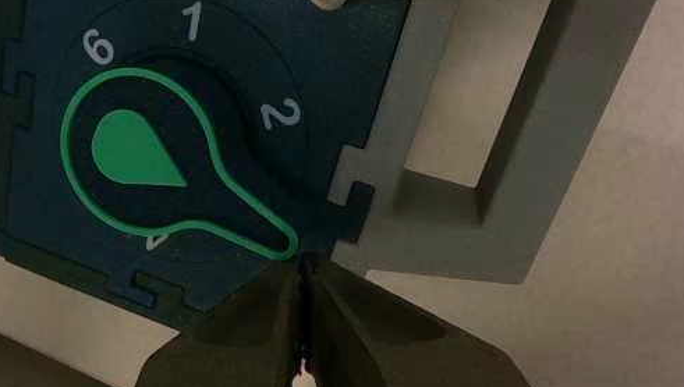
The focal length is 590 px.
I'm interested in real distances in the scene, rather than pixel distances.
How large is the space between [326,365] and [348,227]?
0.047m

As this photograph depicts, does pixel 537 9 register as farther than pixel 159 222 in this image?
Yes

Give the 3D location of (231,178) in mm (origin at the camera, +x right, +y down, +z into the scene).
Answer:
(-25, -3, 134)

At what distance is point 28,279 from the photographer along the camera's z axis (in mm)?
292

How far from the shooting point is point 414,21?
0.447 feet

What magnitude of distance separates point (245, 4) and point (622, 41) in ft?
0.275

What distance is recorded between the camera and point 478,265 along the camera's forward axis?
0.509ft

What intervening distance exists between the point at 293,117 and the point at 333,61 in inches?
0.69

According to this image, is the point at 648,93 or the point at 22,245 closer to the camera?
the point at 22,245

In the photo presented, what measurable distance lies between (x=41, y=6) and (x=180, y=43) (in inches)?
1.65

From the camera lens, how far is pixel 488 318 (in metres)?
0.257

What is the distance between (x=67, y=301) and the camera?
0.292 m

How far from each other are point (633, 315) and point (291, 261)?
170 mm

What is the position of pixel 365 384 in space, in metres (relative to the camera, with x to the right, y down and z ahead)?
(0.003, 0.027, 0.086)

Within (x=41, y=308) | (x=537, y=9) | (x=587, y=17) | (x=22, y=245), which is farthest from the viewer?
(x=41, y=308)

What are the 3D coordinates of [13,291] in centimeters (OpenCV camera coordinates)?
(-17.4, 5.3, 29.6)

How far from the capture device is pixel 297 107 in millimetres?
148

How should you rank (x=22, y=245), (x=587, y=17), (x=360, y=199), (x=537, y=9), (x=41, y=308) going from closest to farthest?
(x=587, y=17) < (x=360, y=199) < (x=22, y=245) < (x=537, y=9) < (x=41, y=308)

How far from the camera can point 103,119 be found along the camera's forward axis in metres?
0.134

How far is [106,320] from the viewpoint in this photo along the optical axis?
0.292m

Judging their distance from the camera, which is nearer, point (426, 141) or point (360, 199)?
point (360, 199)

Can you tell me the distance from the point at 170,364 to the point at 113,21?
10.2 cm

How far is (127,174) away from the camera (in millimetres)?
138
